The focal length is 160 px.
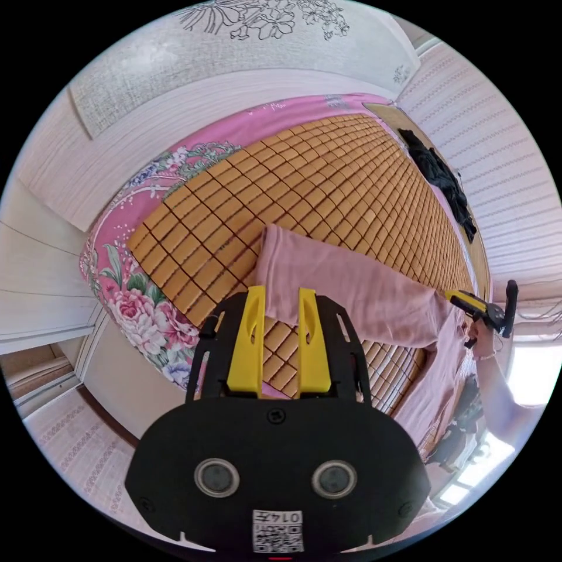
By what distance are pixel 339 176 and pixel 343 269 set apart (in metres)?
0.172

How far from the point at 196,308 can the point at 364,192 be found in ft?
1.105

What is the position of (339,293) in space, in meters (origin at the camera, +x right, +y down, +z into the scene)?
(0.079, 0.008, 0.224)

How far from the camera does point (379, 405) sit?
23.6cm

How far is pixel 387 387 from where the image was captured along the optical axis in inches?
9.62

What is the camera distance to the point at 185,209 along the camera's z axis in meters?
0.172

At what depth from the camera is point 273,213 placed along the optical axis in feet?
0.671

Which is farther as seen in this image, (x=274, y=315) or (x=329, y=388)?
(x=274, y=315)

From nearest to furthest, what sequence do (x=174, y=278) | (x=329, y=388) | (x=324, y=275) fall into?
(x=329, y=388) < (x=174, y=278) < (x=324, y=275)

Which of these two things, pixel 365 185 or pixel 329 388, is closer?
pixel 329 388

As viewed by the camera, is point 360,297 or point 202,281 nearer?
point 202,281

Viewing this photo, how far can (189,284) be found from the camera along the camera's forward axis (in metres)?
0.170

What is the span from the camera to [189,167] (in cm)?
17.6

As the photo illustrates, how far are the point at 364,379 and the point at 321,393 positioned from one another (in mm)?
21

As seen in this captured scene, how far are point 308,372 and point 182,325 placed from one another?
0.165 m

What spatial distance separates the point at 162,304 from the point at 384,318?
32.9 centimetres

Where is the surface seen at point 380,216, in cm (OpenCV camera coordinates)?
(18.7, -13.6, 26.7)

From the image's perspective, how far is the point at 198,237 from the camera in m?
0.175

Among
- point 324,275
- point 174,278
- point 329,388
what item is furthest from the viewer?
point 324,275

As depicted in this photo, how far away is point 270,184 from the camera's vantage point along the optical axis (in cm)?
20.7

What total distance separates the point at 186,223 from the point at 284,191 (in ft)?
0.459

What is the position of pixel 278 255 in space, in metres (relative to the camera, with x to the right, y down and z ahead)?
(-0.006, -0.038, 0.198)

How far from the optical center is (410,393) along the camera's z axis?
0.844 ft
